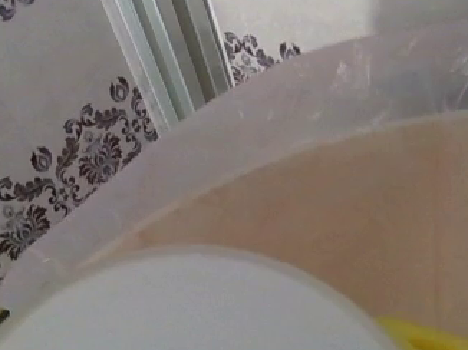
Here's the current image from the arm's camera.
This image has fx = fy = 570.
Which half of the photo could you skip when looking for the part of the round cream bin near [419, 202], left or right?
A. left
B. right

A. left

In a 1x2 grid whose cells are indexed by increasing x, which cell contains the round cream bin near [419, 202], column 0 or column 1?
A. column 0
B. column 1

B. column 1

